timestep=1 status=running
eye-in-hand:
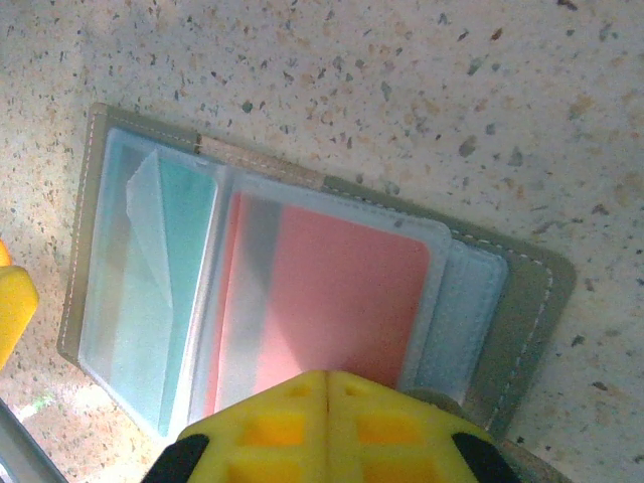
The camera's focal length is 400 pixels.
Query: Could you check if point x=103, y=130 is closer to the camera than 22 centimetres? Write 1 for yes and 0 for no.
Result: 1
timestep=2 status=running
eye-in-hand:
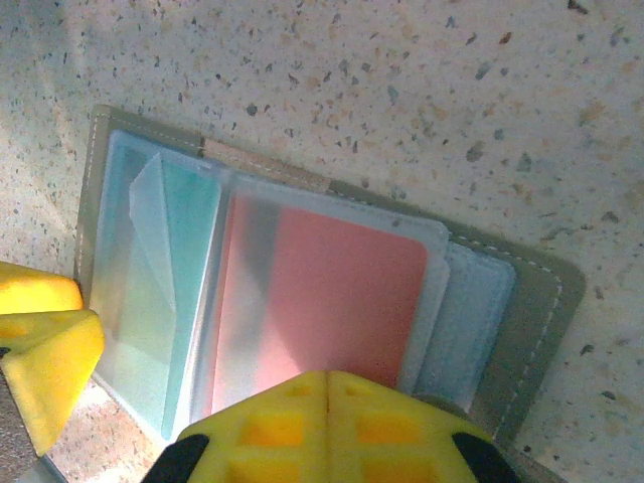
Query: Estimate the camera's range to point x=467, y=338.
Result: About 8.3 centimetres
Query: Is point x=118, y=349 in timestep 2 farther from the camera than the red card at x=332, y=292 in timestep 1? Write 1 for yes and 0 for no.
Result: 1
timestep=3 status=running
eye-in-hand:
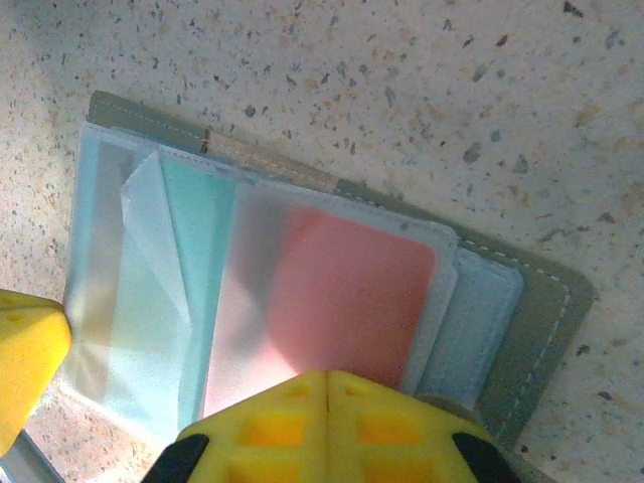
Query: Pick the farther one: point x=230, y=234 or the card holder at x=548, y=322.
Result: Point x=230, y=234
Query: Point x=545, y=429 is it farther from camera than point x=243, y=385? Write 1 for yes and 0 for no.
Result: 0
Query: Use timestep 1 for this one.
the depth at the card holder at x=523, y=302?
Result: About 7.9 centimetres
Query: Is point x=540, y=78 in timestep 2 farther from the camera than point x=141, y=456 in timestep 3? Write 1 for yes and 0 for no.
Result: 0
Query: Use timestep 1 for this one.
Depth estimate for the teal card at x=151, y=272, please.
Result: About 12.8 centimetres
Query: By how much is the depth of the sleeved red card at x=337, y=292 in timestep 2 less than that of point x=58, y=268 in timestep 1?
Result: 7.9 centimetres
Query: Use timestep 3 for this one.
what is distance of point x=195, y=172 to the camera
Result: About 11.2 centimetres
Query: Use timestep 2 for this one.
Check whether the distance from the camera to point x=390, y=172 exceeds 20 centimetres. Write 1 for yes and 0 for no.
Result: 0
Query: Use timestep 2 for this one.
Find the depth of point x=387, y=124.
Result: About 9.1 centimetres
